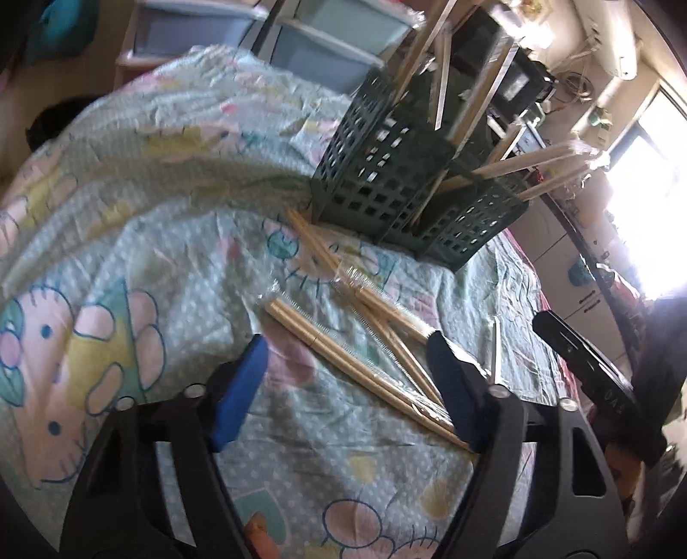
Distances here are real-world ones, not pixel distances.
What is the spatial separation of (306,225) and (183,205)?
0.288 feet

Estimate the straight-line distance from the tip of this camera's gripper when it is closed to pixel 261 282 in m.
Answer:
0.057

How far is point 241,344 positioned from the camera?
12.0 centimetres

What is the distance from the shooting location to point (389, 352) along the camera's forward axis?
16.3 centimetres

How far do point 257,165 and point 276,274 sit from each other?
0.109 m

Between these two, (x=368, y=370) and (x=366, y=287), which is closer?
(x=368, y=370)

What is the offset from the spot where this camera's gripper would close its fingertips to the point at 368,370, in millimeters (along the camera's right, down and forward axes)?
(15, 20, 14)

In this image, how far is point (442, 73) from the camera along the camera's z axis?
15.7 cm

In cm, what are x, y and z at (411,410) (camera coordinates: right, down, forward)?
(4.2, 8.2, 14.1)

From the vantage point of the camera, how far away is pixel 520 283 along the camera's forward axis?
365 millimetres

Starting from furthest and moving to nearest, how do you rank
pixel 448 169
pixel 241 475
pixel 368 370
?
pixel 448 169
pixel 368 370
pixel 241 475

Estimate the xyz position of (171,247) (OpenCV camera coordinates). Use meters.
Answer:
(-0.095, -0.015, 0.125)

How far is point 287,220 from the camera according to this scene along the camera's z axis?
182 mm

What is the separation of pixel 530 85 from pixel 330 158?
934 millimetres

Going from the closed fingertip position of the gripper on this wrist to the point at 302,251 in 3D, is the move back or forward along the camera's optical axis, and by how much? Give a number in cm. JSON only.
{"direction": "forward", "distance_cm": 4.4}

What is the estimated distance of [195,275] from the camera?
0.410ft

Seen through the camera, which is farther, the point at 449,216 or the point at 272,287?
the point at 449,216

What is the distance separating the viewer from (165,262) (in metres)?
0.118

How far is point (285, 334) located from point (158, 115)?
0.795 ft

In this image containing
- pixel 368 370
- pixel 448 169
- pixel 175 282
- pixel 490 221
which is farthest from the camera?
pixel 490 221

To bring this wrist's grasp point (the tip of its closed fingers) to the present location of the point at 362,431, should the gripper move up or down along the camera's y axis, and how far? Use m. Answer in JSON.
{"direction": "down", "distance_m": 0.049}

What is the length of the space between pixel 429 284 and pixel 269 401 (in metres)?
0.168

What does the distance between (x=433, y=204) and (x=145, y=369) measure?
226 mm

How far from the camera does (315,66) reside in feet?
1.730

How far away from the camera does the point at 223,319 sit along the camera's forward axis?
122 millimetres

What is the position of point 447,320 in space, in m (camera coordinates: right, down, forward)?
(0.090, 0.040, 0.214)

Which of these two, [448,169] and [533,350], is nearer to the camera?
[448,169]
